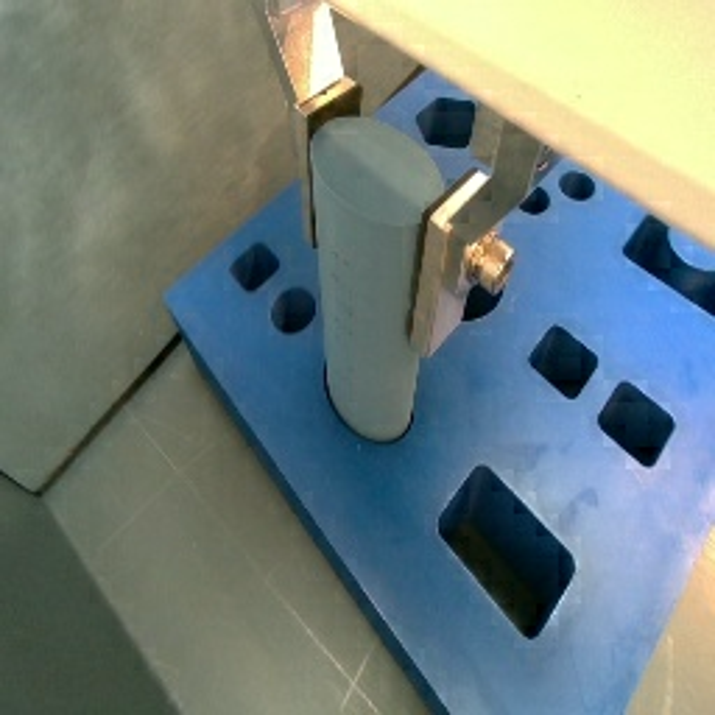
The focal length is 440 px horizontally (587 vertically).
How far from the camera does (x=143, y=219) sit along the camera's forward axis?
0.868 ft

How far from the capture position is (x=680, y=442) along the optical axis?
6.55 inches

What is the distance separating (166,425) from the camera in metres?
0.251

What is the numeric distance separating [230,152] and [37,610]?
0.221 meters

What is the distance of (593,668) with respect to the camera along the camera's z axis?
0.137 meters

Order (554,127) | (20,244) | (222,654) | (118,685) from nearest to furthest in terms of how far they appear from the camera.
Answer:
(554,127) → (118,685) → (222,654) → (20,244)

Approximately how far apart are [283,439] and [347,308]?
0.063 m

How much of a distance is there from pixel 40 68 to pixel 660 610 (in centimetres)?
34.0

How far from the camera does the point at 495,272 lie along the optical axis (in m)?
0.108

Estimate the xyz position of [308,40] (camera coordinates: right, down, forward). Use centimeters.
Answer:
(-1.1, -6.7, 12.1)

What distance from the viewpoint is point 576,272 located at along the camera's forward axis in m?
0.205

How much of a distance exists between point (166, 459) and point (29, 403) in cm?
7.5

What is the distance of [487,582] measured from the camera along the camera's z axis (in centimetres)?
19.4

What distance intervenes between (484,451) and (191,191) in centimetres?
21.8

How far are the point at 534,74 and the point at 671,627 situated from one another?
0.661 ft

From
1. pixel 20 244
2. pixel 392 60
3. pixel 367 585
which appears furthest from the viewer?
pixel 392 60

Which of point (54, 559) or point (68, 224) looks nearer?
point (54, 559)

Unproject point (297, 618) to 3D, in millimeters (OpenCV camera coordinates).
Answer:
(-24, 89, 200)

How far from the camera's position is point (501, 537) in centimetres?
18.6

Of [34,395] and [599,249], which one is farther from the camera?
[34,395]

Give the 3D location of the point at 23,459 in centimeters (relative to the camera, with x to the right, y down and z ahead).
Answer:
(-17.4, 4.0, 23.2)

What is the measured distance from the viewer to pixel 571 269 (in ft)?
0.676
